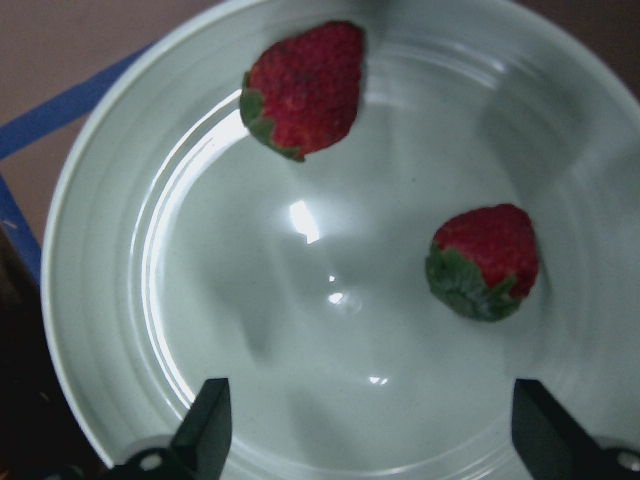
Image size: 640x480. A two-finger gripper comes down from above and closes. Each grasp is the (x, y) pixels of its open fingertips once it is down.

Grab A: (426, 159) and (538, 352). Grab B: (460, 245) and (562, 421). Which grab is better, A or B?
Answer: A

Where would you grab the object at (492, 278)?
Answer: [[385, 268], [572, 253]]

